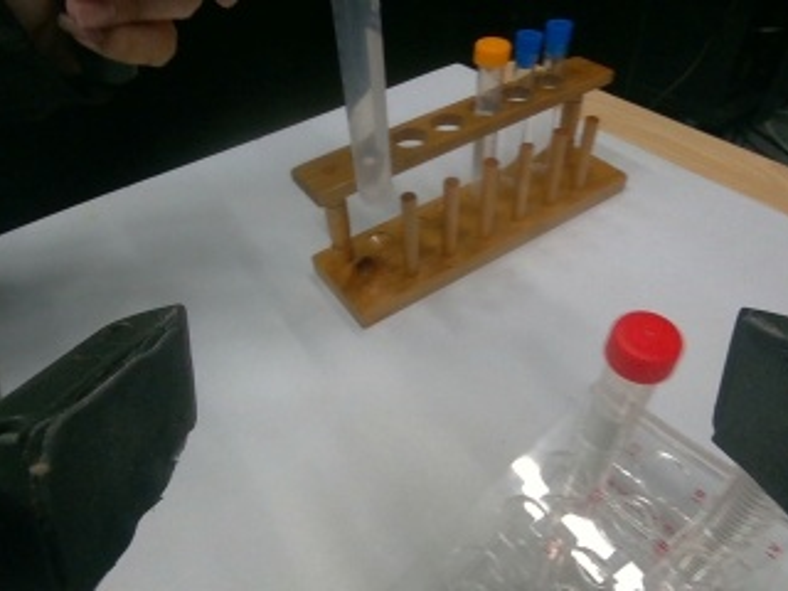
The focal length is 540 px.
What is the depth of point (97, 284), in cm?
38.1
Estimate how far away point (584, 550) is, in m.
0.173
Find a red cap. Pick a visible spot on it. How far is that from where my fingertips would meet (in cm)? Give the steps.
Where the fingertips would meet: pixel (440, 326), depth ≈ 11.2 cm
Red cap: pixel (643, 345), depth ≈ 15.6 cm
Ahead = object depth − fingertip depth = 15.6 − 11.2 = 4.4 cm
Right of the fingertips ≈ 6.3 cm
Down from the fingertips ≈ 0.8 cm
Straight-line distance = √(ahead² + right² + down²) = √(4.4² + 6.3² + 0.8²) = 7.7 cm
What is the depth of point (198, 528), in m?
0.253
